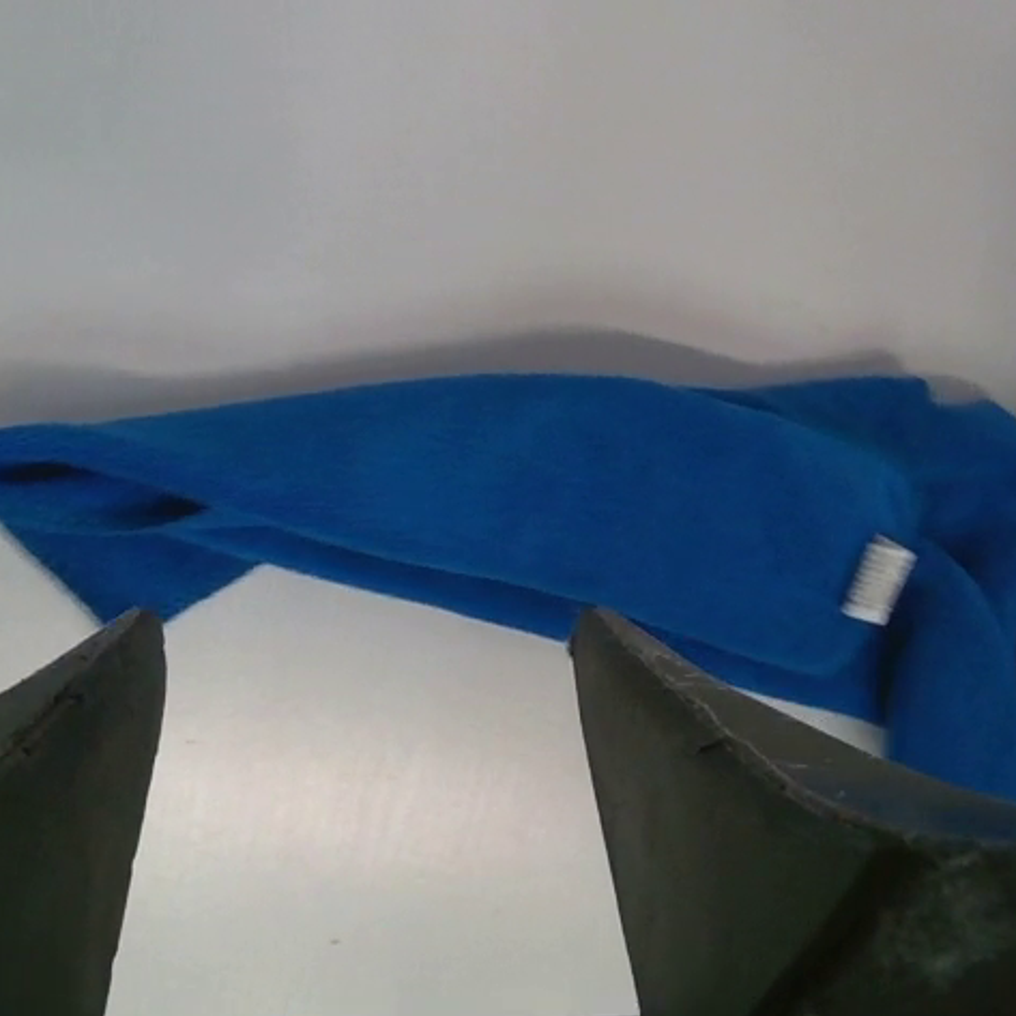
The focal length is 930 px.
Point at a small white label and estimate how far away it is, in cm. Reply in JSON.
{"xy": [883, 570], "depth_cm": 30.3}
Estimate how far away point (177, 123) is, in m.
0.243
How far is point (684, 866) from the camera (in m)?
0.097
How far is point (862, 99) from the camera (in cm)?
30.9
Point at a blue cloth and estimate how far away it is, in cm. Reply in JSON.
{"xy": [516, 499], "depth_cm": 27.0}
